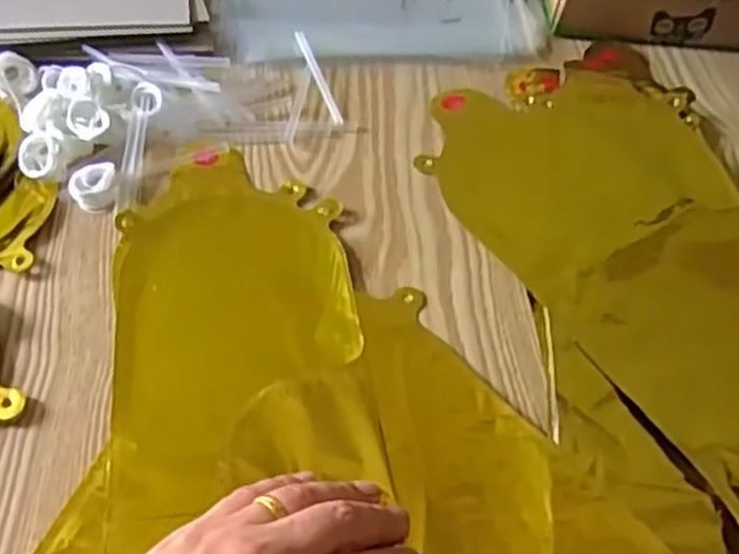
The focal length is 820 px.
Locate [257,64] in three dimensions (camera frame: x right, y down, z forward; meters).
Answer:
(-0.075, -0.143, 0.546)

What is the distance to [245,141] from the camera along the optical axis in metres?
0.501

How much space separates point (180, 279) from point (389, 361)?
4.67 inches

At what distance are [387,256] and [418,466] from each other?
0.415 ft

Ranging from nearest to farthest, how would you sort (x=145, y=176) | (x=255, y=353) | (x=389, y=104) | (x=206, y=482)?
(x=206, y=482)
(x=255, y=353)
(x=145, y=176)
(x=389, y=104)

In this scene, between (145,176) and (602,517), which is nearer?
(602,517)

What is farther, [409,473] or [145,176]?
[145,176]

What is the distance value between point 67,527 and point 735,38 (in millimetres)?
546

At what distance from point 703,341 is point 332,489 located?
22.0 centimetres

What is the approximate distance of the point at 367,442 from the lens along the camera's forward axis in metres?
0.379

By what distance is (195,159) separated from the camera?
0.487 meters

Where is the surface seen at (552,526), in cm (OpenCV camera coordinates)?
(8.0, 10.9, 36.1)

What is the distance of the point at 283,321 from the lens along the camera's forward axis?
1.377ft

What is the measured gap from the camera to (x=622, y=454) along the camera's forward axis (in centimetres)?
38.4

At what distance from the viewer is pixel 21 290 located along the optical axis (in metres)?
0.416

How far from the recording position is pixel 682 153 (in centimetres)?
51.9

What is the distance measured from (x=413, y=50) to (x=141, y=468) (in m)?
0.350

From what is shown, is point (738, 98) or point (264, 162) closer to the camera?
point (264, 162)

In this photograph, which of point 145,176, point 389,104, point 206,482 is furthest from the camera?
point 389,104

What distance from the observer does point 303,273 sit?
1.434 feet

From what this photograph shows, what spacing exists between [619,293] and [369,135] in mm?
180

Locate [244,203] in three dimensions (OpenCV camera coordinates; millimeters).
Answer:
(-72, -42, 467)

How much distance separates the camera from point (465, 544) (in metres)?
0.357
